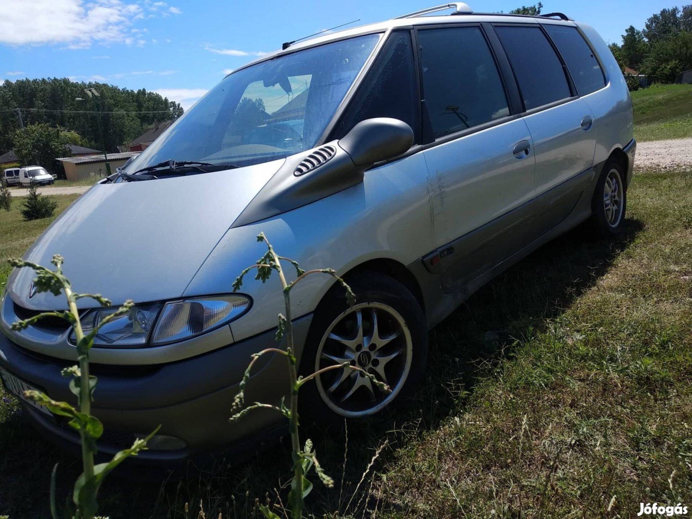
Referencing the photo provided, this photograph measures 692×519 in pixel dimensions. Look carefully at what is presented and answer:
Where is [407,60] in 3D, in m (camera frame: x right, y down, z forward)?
(0.32, -1.05, 2.80)

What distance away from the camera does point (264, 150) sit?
99.2 inches

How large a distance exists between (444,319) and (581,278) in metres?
1.31

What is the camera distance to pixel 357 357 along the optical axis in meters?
2.23

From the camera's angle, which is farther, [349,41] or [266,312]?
[349,41]

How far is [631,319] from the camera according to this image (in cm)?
294

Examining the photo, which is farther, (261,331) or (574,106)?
(574,106)

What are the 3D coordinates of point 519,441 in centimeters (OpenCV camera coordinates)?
(69, 73, 212)

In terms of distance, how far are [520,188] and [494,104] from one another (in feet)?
1.77

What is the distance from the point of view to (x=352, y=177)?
2264 mm

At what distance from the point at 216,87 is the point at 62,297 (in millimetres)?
1887

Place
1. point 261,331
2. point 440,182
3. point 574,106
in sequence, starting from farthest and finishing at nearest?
point 574,106
point 440,182
point 261,331

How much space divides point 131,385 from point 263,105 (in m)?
1.77

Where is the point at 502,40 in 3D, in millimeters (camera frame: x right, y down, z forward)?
(1047, -1461, 3529)

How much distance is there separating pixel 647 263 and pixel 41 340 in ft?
12.4

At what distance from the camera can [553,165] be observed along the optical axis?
3566 mm

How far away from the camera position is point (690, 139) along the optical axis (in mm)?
12391

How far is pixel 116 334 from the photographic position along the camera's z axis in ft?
6.05

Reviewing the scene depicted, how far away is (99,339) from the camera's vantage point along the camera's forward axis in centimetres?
182

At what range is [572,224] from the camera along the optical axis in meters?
4.01

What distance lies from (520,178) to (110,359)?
8.24ft

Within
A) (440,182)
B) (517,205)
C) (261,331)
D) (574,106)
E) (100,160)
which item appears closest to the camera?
(261,331)
